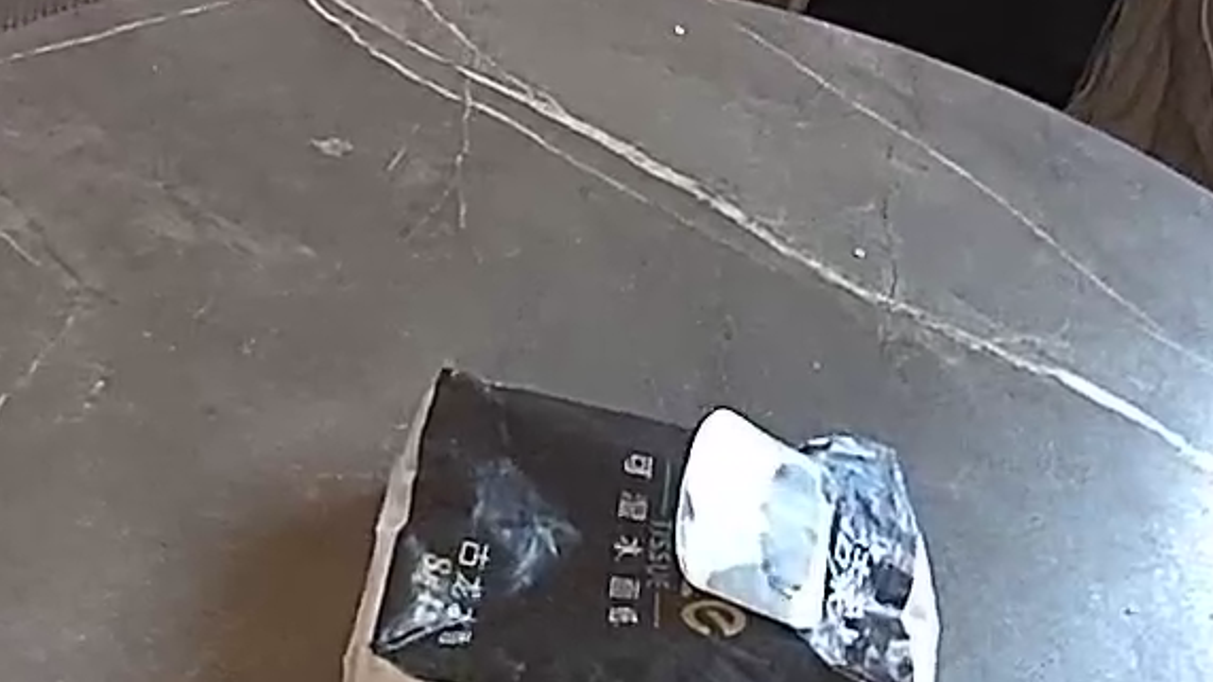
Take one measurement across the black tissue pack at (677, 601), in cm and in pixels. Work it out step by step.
True size: about 7.7 cm
Opposite edges: (374, 535), (939, 658)
Size in pixels = sqrt((939 - 374)^2 + (658 - 535)^2) = 578 px
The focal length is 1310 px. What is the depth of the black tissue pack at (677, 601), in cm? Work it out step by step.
Distance = focal length * true size / size in pixels = 1310 * 7.7 / 578 = 17.5 cm
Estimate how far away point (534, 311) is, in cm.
24.1
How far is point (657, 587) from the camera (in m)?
0.163
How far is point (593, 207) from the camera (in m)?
0.273
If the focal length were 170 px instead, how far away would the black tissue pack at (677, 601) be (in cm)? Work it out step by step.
Distance = focal length * true size / size in pixels = 170 * 7.7 / 578 = 2.3 cm
